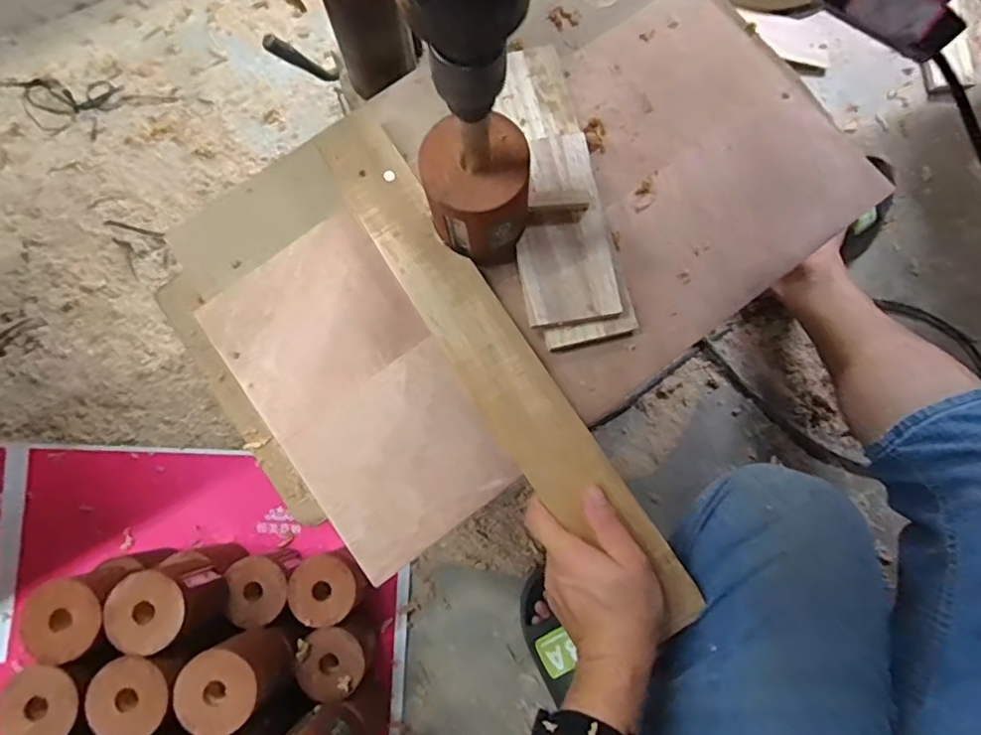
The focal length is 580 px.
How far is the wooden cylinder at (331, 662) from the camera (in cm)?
70.5
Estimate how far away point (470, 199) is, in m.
0.41
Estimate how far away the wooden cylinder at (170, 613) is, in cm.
61.6
